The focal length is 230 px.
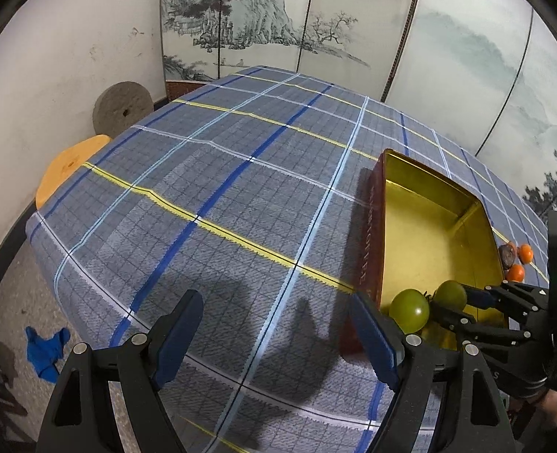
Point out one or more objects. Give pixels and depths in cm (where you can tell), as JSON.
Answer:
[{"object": "orange stool", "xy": [67, 168]}, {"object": "dull green round fruit", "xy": [450, 295], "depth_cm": 15.5}, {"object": "stone disc", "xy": [123, 108], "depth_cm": 104.3}, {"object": "green tomato", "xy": [410, 311], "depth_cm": 14.2}, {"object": "painted folding screen", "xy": [458, 56]}]

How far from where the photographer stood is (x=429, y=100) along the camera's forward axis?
65.3 cm

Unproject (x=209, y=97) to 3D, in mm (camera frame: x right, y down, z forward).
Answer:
(-135, -258, 383)

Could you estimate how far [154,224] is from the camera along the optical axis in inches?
7.74

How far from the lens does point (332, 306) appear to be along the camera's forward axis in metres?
0.173

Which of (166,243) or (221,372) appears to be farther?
(166,243)

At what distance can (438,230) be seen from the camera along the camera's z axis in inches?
9.52

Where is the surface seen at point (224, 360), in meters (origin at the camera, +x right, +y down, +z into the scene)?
(-0.038, 0.095, 0.137)

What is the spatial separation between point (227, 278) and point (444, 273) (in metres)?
0.235

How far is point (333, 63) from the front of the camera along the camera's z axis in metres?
0.810

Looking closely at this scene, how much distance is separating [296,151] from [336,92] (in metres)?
0.331

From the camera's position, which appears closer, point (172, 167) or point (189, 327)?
point (189, 327)

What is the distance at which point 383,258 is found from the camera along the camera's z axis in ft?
0.480

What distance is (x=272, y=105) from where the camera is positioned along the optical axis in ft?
1.244

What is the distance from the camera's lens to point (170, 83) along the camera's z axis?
1.282 metres

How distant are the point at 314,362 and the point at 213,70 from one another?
1.515 m

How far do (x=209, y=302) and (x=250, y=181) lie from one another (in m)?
0.141

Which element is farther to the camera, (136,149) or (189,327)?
(136,149)
